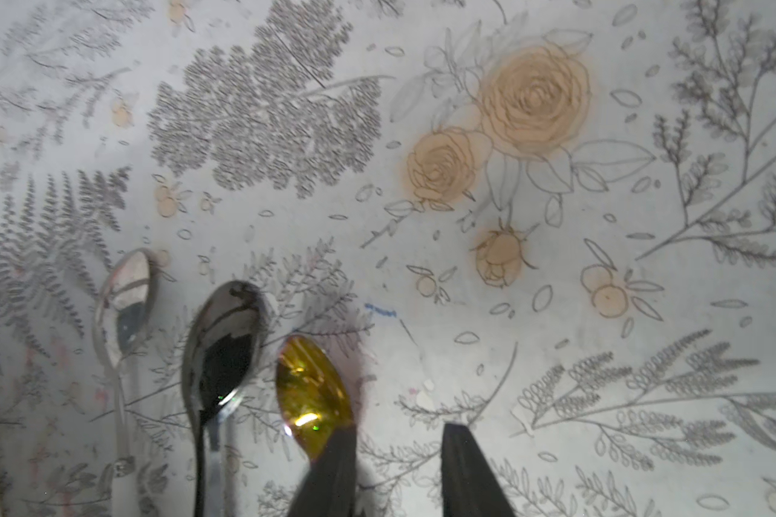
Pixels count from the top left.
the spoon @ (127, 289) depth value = 8 in.
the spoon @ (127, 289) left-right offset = 5 in left.
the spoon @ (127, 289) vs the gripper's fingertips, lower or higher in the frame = Higher.
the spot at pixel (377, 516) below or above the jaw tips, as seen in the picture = Below.
